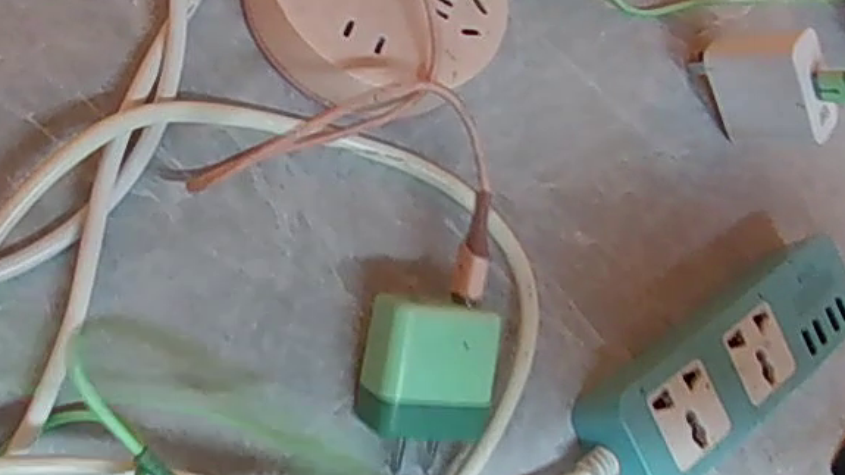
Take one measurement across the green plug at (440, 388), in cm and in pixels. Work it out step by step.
Physical size ~ 4.6 cm
Opposite edges: (358, 378), (494, 395)
Size in pixels = sqrt((494 - 358)**2 + (395 - 378)**2) = 137 px
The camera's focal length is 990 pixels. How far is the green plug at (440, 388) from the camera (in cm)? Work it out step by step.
Distance = focal length * physical size / size in pixels = 990 * 4.6 / 137 = 33.2 cm
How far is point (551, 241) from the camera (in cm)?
38.6
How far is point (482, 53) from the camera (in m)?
0.363
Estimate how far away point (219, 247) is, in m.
0.343
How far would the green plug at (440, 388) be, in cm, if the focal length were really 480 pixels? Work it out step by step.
Distance = focal length * physical size / size in pixels = 480 * 4.6 / 137 = 16.1 cm
